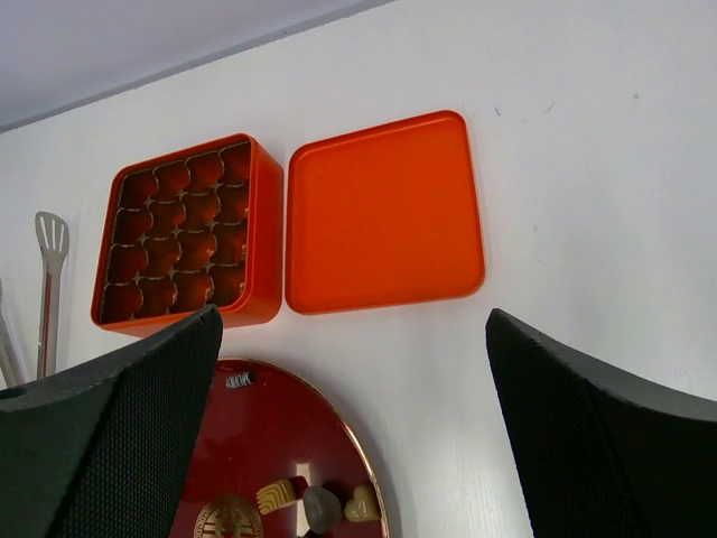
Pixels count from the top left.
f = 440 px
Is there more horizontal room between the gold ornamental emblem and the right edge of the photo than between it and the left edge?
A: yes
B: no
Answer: A
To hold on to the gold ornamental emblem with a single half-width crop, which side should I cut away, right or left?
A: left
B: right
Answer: B
